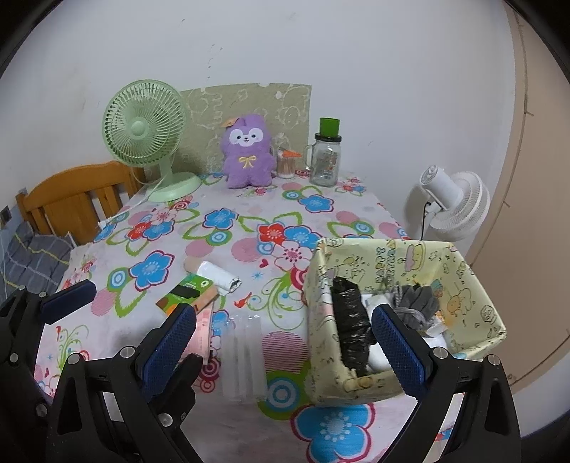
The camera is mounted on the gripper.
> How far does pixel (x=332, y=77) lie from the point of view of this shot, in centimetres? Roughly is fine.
50 cm.
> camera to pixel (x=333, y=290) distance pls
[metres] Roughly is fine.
0.20 m.
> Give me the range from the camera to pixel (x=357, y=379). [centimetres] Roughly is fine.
12 cm.
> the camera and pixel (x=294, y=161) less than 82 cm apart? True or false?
True.
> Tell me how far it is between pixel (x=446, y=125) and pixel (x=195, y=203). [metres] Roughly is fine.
0.92 m.
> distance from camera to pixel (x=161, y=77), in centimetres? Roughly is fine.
44 cm.
